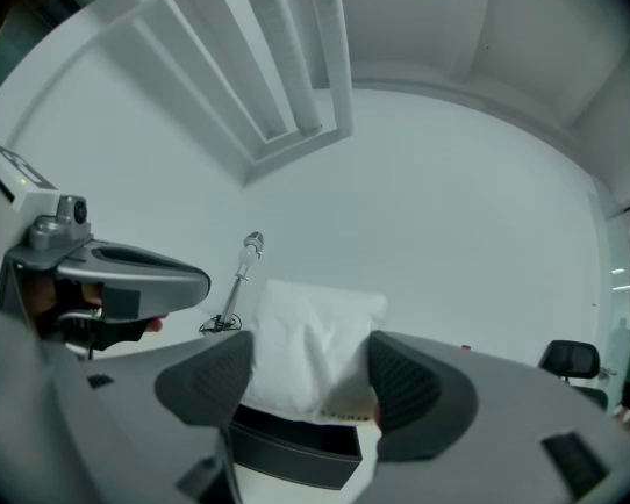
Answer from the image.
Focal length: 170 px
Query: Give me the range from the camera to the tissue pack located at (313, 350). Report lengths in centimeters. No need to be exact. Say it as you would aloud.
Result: nine centimetres
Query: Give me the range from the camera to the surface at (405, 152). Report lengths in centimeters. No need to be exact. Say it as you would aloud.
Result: seventy-eight centimetres
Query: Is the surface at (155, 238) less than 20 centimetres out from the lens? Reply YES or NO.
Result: NO
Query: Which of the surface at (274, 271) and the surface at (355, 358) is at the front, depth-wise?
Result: the surface at (355, 358)
